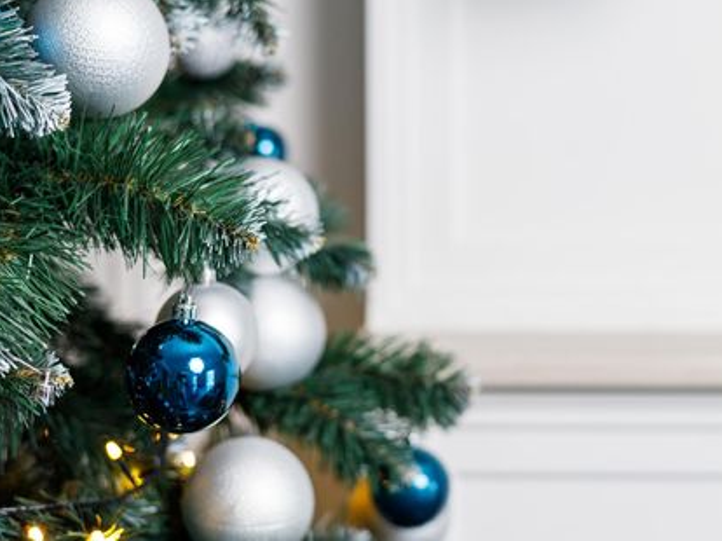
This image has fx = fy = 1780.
Depth of the spot at <340, 386> from the viewer? Use cm. Return JSON.

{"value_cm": 118.1}

Depth of the spot at <75, 142> from the viewer? Use cm. Return JSON.

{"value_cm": 97.3}

Depth of the blue glossy ornament ball at pixel <182, 376> from the viewer? Use cm. Return JSON.

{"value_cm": 93.0}

Depth of the christmas ornament at pixel <102, 42> from the viewer? Use cm. Return JSON.

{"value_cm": 95.8}

Depth of the pine branch at pixel <142, 194> from the viewer? Use cm. Return JSON.

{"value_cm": 93.8}

Depth of the spot at <128, 157> from the viewer? Use cm. Return JSON.

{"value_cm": 94.7}

